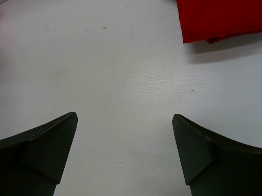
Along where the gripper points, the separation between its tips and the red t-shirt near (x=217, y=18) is 15 cm.
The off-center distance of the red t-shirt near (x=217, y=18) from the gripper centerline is 13 cm right.
